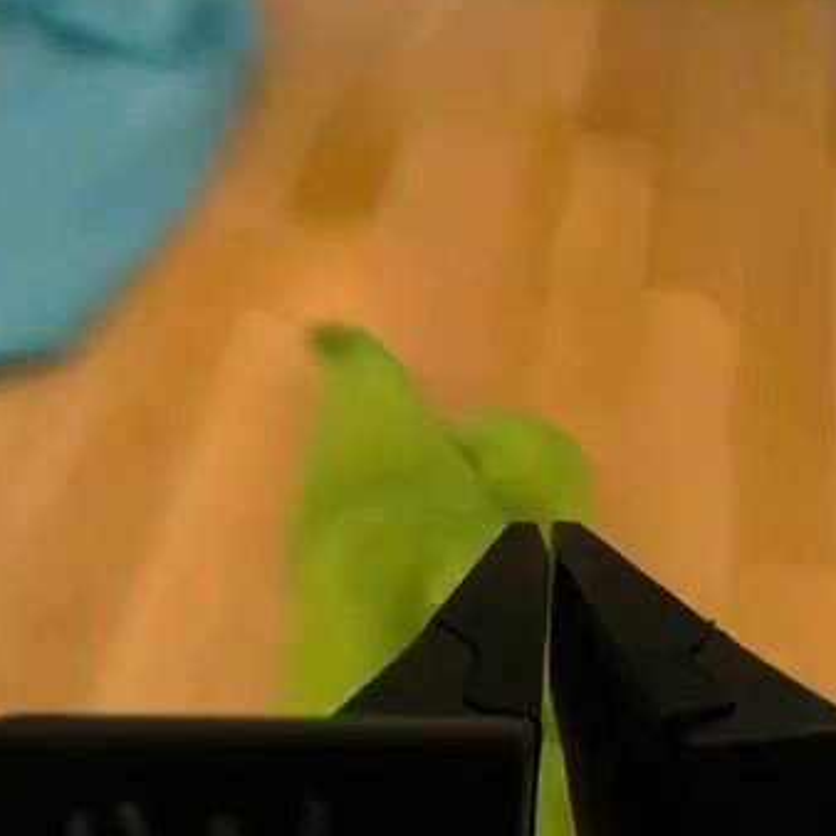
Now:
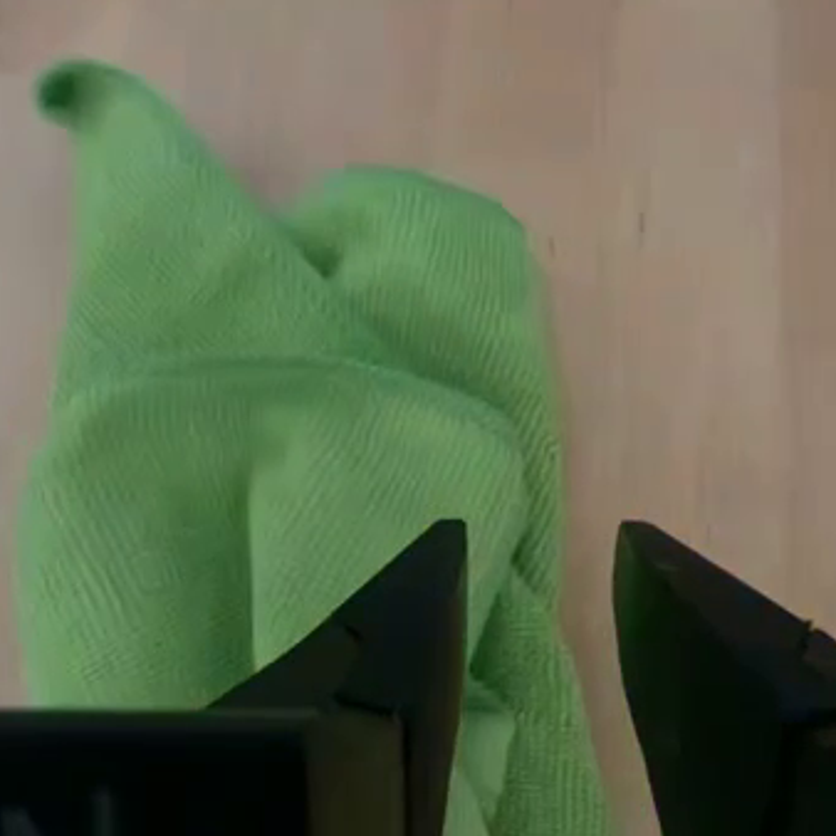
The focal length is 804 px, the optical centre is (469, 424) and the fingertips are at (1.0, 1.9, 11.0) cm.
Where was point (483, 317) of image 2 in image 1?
[563, 505]
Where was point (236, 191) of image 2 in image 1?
[426, 410]
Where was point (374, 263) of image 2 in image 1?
[503, 464]
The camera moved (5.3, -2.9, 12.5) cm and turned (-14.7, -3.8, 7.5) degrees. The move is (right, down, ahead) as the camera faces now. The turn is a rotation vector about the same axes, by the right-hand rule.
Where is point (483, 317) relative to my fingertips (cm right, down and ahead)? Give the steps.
Same point in image 1: (563, 505)
Lens distortion: small
Without the rotation = (563, 505) rotated by (14.7, 3.8, -7.5) degrees = (615, 281)
Shift in x = 615 - 483 = 132 px
Pixels from centre = 615 - 469 = 146 px
Depth = (focal length * move right - pixels from centre * move ahead) / shift = (804 * 5.3 - 146 * 12.5) / 132 = (4261.2 - 1825) / 132 = 2436.2 / 132 = 18.5 cm
Right of the camera = (x - centre x) * depth / focal length = (483 - 469) * 18.5 / 804 = 0.3 cm
Down from the camera = (y - centre y) * depth / focal length = (317 - 424) * 18.5 / 804 = -2.5 cm
Offset = (right, down, depth) - fingertips = (0.3, -2.5, 18.5) - (1.0, 1.9, 11.0) = (-0.7, -4.4, 7.5) cm
Between the fingers? no
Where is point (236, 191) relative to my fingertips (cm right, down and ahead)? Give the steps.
Same point in image 1: (426, 410)
Lens distortion: small
Without the rotation = (426, 410) rotated by (14.7, 3.8, -7.5) degrees = (463, 201)
Shift in x = 463 - 236 = 227 px
Pixels from centre = 463 - 469 = -6 px
Depth = (focal length * move right - pixels from centre * move ahead) / shift = (804 * 5.3 - (-6) * 12.5) / 227 = (4261.2 - (-75)) / 227 = 4336.2 / 227 = 19.1 cm
Right of the camera = (x - centre x) * depth / focal length = (236 - 469) * 19.1 / 804 = -5.5 cm
Down from the camera = (y - centre y) * depth / focal length = (191 - 424) * 19.1 / 804 = -5.5 cm
Offset = (right, down, depth) - fingertips = (-5.5, -5.5, 19.1) - (1.0, 1.9, 11.0) = (-6.5, -7.4, 8.1) cm
Between the fingers? no
